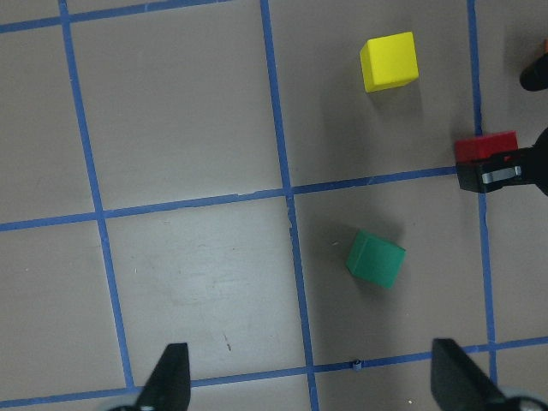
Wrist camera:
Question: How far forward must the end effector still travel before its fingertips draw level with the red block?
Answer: 29.3 centimetres

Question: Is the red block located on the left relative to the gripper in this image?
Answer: No

